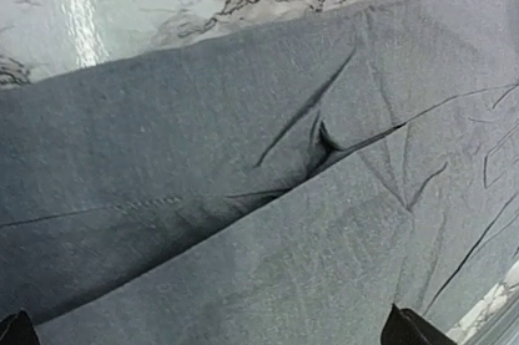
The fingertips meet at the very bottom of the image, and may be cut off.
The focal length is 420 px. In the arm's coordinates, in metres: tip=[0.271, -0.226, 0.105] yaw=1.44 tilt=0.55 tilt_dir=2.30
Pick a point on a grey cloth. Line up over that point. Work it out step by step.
Grey cloth: pixel (207, 216)
Where the gripper would land: (135, 246)
Gap right in the picture ≈ 0.033 m
Gap up in the picture ≈ 0.010 m
Picture right, in the arm's axes = (cos(yaw), sin(yaw)) = (cos(1.44), sin(1.44)) = (0.130, 0.991)
Picture up, in the arm's axes = (-sin(yaw), cos(yaw)) = (-0.991, 0.130)
Move = gap right * picture right + gap up * picture up = 0.033 * (0.130, 0.991) + 0.010 * (-0.991, 0.130) = (-0.006, 0.034) m
Goal = tip + move = (0.271, -0.226) + (-0.006, 0.034) = (0.265, -0.192) m
Distance to move = sqrt((-0.006)^2 + 0.034^2) = 0.035 m
Lined up before moving (within 0.02 m)? 0.035 >= 0.02, so no
